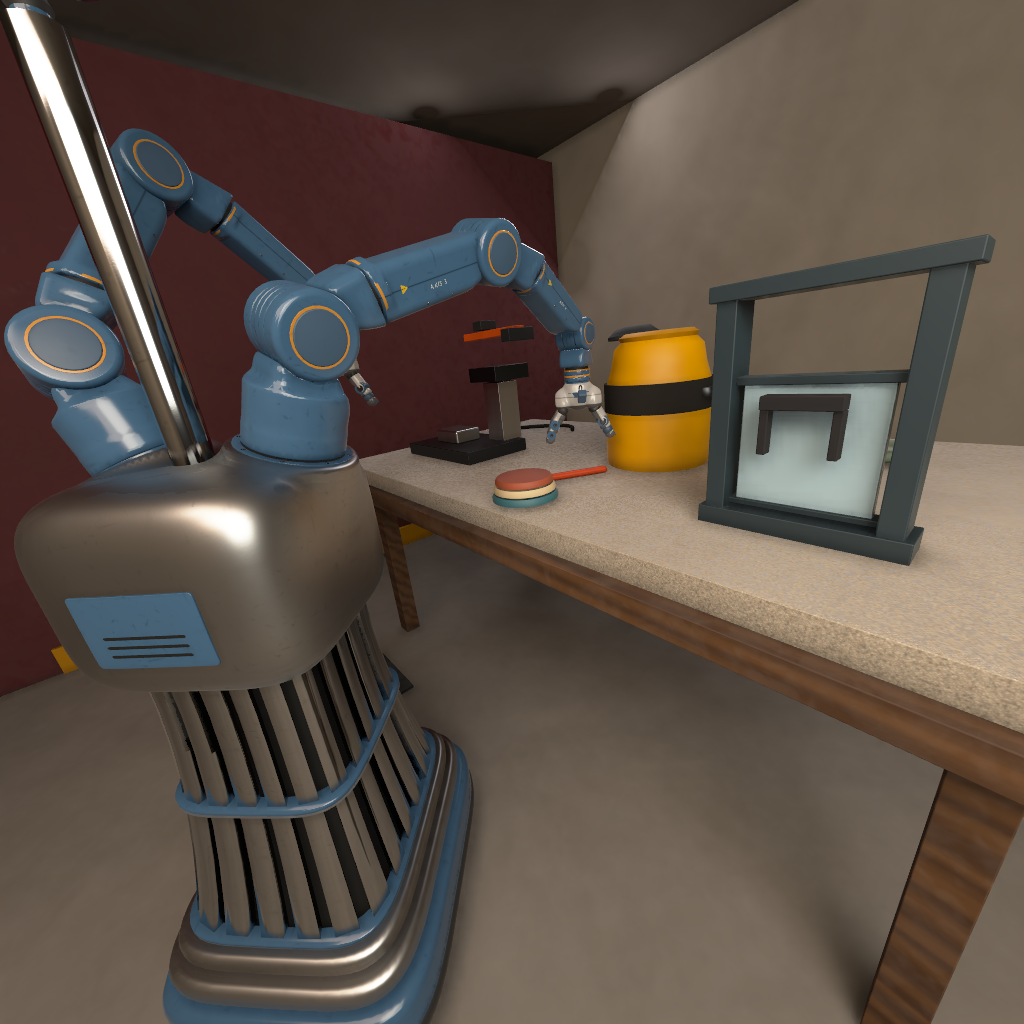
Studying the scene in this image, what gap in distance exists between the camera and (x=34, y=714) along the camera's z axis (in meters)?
1.569

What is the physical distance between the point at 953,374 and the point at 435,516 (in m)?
2.213

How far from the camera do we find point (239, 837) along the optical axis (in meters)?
0.665

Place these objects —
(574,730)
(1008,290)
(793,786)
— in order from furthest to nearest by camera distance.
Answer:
(1008,290)
(574,730)
(793,786)

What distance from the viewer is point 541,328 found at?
3096 mm

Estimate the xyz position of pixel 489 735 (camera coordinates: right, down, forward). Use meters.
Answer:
(-0.067, 0.669, 1.273)

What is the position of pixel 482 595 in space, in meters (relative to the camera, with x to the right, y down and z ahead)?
(-0.141, 0.399, 2.032)

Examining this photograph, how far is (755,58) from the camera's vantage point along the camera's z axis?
6.342 feet

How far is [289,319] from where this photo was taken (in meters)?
0.502

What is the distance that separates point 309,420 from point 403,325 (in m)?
2.134

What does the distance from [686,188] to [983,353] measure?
1.580 m

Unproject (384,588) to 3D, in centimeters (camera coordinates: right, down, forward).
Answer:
(-66.0, 39.6, 219.8)

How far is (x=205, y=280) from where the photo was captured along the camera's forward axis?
1837 millimetres

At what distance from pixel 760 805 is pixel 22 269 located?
2.846 meters

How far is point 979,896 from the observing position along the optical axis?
49.4cm

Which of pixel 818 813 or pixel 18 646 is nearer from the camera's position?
pixel 818 813

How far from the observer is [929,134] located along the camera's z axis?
5.318 feet

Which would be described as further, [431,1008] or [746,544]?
[431,1008]

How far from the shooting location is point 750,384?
64.0 centimetres

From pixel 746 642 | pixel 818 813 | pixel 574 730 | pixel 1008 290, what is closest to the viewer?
pixel 746 642

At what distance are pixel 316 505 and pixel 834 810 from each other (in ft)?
4.229

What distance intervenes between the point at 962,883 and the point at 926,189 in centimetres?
233.5

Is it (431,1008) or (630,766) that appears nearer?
(431,1008)
